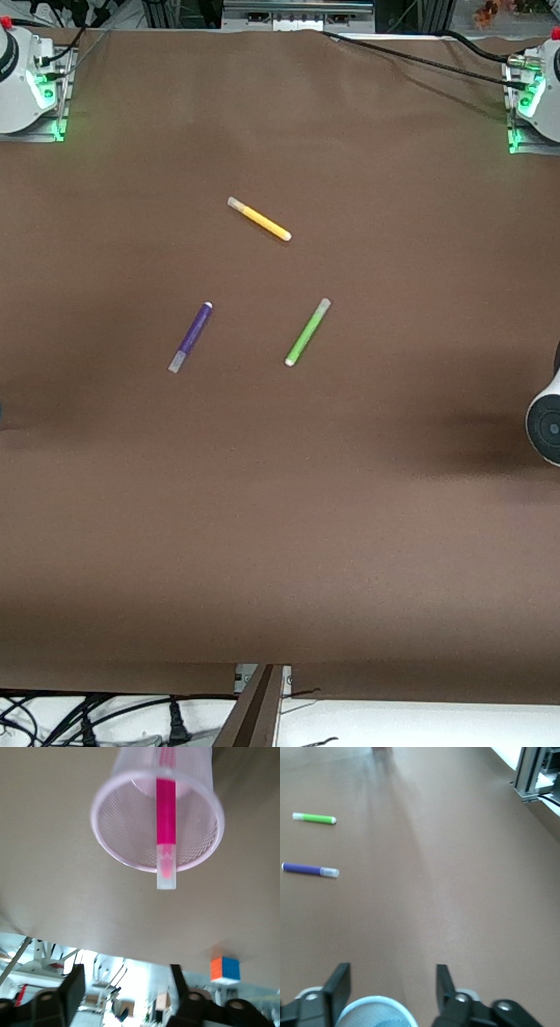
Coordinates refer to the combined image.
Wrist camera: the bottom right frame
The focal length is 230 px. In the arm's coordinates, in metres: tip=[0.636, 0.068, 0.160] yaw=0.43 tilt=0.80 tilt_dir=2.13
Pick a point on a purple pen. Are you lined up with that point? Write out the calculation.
Purple pen: pixel (310, 869)
Going straight down, the gripper lands at: (419, 1017)
Gap right in the image ≈ -0.209 m
Gap up in the image ≈ 0.274 m
Image right, in the arm's axes = (cos(yaw), sin(yaw)) = (cos(0.43), sin(0.43)) = (0.909, 0.417)
Image up, in the arm's axes = (-sin(yaw), cos(yaw)) = (-0.417, 0.909)
Move = gap right × image right + gap up × image up = -0.209 × (0.909, 0.417) + 0.274 × (-0.417, 0.909) = (-0.304, 0.162) m
New position = tip + move = (0.636, 0.068) + (-0.304, 0.162) = (0.332, 0.230) m
Length of the move = √((-0.304)² + 0.162²) = 0.344 m
Lined up (within 0.02 m)? 0.344 ≥ 0.02, so no
